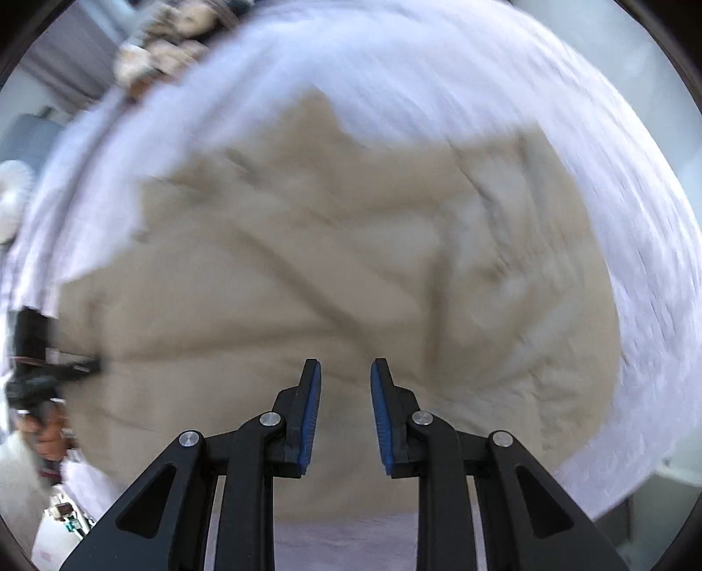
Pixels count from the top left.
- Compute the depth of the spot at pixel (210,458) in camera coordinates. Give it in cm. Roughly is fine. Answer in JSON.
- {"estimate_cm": 6}
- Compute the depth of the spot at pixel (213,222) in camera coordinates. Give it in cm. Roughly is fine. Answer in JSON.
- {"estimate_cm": 23}
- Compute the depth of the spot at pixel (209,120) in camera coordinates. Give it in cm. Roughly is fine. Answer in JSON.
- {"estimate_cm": 28}
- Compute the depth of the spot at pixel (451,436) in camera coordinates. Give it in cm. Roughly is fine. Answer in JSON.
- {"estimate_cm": 6}
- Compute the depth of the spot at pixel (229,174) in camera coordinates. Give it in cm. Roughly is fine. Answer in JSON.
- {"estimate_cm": 23}
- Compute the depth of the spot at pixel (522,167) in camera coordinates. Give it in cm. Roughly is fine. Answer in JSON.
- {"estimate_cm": 20}
